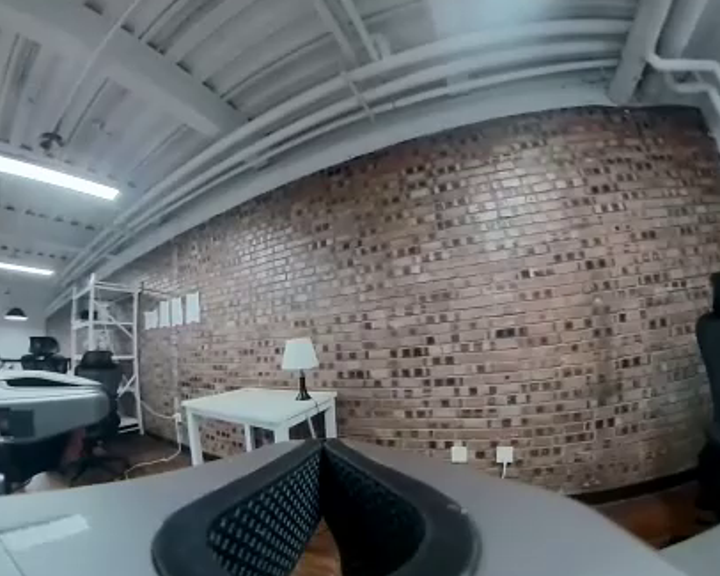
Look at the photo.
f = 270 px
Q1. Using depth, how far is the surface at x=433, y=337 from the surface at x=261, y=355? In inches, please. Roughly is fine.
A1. 50 in

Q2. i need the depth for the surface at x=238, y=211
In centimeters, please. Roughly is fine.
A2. 225 cm

